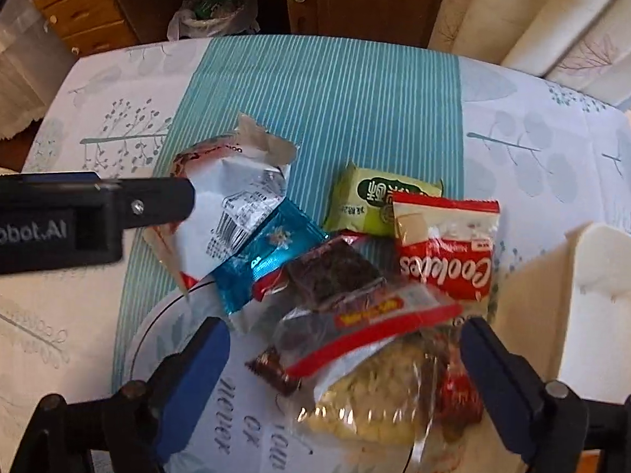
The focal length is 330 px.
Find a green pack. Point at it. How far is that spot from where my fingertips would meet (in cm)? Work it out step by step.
Where the fingertips would meet: pixel (347, 321), depth ≈ 12.9 cm
Green pack: pixel (371, 198), depth ≈ 20.1 cm
Ahead = object depth − fingertip depth = 20.1 − 12.9 = 7.2 cm
Right of the fingertips ≈ 1.5 cm
Down from the fingertips ≈ -5.6 cm
Straight-line distance = √(ahead² + right² + down²) = √(7.2² + 1.5² + (-5.6)²) = 9.2 cm
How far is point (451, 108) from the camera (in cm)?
24.3
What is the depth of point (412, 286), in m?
0.16
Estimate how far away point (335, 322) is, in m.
0.14
